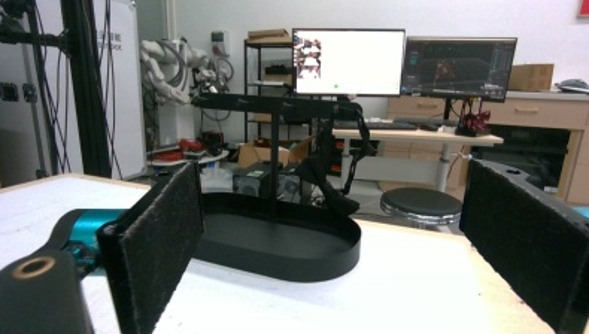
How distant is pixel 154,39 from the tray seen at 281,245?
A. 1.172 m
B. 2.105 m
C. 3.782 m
C.

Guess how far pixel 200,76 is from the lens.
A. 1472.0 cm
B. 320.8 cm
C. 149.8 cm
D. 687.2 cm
B.

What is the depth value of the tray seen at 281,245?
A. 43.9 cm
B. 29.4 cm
A.

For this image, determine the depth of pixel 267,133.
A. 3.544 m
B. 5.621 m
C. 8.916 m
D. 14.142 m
A.

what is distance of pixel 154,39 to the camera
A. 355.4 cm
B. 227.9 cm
A.

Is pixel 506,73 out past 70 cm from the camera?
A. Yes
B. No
A.

